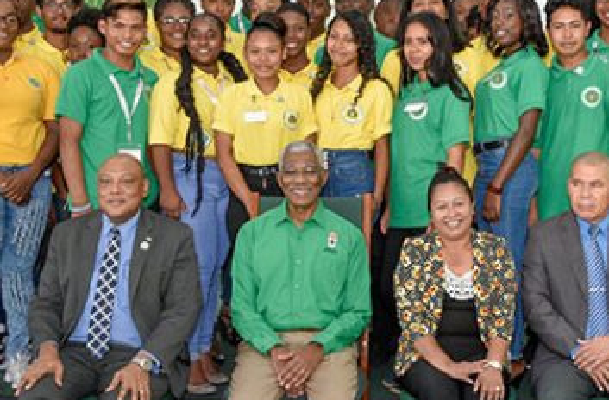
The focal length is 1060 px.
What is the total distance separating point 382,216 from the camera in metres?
3.94

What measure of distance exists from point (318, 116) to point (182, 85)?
491 mm

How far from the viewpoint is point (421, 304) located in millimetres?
3278

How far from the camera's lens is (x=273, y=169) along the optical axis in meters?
3.78

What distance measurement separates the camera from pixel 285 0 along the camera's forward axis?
435 cm

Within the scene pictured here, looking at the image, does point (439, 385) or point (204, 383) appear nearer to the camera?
point (439, 385)

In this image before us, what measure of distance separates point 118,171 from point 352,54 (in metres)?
0.96

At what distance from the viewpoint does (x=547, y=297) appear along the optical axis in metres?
3.24

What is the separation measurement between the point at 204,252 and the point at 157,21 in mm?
914

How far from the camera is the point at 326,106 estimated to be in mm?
3839

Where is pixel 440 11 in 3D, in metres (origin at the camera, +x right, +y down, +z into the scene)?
(0.52, -0.73, 4.04)

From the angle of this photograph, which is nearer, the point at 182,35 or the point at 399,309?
the point at 399,309

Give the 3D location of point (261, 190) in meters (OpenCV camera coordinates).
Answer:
(-0.15, -0.03, 3.81)

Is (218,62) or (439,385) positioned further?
(218,62)

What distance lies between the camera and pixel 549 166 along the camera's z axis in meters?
3.82

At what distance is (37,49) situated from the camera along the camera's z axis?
4305mm

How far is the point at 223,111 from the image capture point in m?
3.78

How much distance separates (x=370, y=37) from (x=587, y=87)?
803 millimetres

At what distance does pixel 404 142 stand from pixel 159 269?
3.25 ft

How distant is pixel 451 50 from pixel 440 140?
320mm

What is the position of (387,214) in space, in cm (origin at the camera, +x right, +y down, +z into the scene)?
(31, 5, 392)
